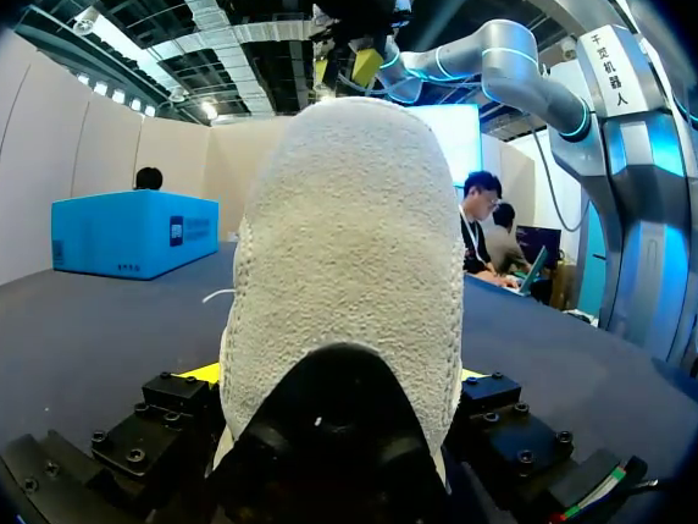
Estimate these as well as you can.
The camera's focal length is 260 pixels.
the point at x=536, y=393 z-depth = 128 mm
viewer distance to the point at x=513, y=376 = 153 mm
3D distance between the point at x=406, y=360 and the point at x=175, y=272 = 452 mm
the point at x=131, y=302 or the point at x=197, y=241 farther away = The point at x=197, y=241
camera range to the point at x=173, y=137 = 1920 mm
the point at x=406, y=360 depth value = 55 mm
